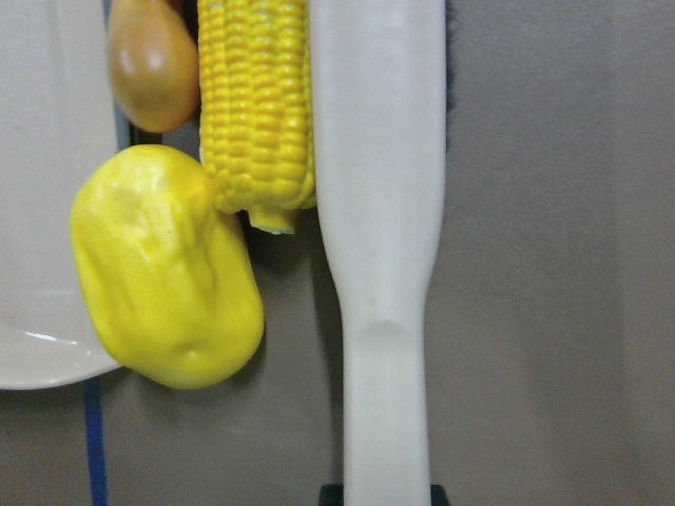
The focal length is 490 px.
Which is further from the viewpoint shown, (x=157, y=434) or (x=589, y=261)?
(x=157, y=434)

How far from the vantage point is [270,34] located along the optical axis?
5.96 inches

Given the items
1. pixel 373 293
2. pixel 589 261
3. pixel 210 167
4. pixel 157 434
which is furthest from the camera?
pixel 157 434

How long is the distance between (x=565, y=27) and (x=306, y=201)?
11.6cm

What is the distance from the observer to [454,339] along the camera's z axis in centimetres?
19.6

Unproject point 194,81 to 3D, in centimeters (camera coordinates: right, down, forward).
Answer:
(-5.3, -6.2, 17.9)

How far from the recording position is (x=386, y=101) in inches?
4.81

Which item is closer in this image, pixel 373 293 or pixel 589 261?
pixel 373 293

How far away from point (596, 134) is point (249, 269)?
13.9 cm

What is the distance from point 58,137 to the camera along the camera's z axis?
22.1 cm

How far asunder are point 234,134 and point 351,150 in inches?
1.92

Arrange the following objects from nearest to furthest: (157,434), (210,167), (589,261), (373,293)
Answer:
(373,293), (210,167), (589,261), (157,434)

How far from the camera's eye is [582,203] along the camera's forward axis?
7.21 inches

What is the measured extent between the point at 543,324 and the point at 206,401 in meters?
0.148

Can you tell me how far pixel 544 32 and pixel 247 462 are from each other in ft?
0.705

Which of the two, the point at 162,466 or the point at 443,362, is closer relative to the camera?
the point at 443,362

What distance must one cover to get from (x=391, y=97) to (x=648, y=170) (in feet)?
0.376

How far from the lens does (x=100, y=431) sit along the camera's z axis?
232 mm

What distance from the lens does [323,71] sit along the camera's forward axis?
0.125 meters

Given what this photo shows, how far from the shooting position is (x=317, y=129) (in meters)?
0.129

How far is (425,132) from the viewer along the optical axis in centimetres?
12.3

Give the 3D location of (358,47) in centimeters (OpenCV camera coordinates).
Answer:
(0.5, -5.1, 12.2)

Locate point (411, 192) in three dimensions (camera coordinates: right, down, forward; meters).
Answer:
(0.018, -0.015, 0.123)
